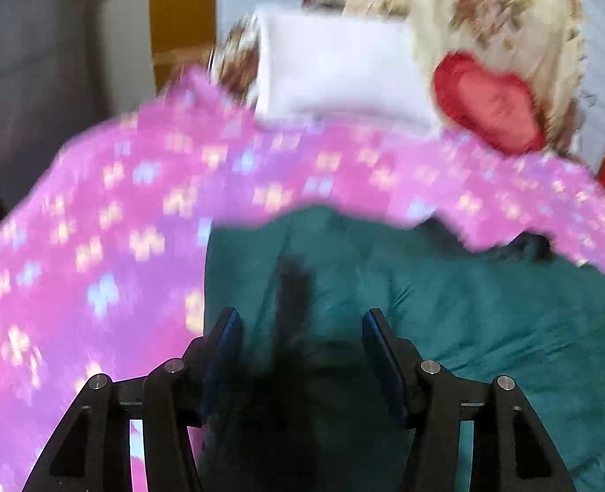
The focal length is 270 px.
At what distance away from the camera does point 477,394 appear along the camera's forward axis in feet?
0.201

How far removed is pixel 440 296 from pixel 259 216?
18.9cm

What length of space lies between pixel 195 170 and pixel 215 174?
34 millimetres

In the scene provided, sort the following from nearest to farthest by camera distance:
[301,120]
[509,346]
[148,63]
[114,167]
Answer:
[509,346], [114,167], [301,120], [148,63]

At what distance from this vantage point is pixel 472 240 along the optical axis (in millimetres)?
265

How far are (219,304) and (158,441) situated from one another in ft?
0.320

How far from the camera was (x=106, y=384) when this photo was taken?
0.060 metres

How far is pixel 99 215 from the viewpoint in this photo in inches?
10.42

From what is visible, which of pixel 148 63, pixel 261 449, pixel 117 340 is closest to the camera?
pixel 261 449

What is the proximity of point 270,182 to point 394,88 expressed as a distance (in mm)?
409

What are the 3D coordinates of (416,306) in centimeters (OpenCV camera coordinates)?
(6.4, 3.4, 14.0)

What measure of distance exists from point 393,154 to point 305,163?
0.153 m

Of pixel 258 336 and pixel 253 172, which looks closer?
pixel 258 336

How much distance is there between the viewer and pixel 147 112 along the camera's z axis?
456 mm

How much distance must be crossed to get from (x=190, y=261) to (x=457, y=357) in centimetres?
21.5

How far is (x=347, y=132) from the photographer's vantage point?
461 millimetres

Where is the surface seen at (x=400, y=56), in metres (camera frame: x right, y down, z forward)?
(0.238, -0.462, 0.516)

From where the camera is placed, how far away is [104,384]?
6.0cm

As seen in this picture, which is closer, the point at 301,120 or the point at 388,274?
the point at 388,274

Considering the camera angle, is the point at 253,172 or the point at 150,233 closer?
the point at 150,233

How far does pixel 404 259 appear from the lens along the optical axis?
0.161 metres

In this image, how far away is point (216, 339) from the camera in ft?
0.298

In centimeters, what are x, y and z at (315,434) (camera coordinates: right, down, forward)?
(0.6, 7.9, 9.4)
